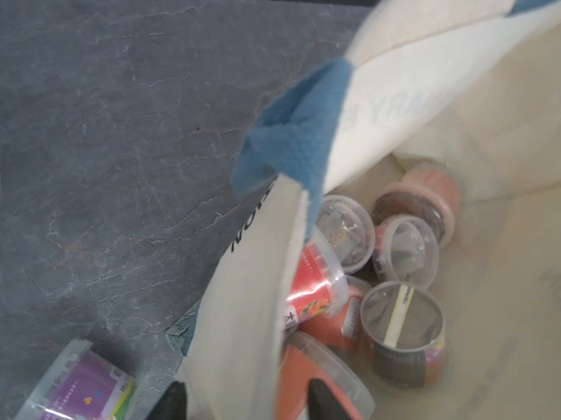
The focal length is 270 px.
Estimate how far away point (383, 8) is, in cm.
7.7
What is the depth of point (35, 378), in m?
0.24
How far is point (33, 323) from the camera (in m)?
0.25
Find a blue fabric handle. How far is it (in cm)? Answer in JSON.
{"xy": [289, 139], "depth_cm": 6.5}
